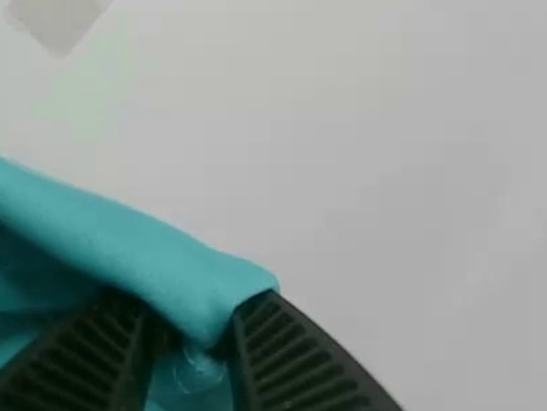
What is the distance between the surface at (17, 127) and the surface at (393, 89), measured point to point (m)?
0.330

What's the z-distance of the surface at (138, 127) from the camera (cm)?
52.1

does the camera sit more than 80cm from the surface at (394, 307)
No.

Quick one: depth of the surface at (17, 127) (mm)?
494

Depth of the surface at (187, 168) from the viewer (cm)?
53.7

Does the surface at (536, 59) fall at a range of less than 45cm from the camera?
No.

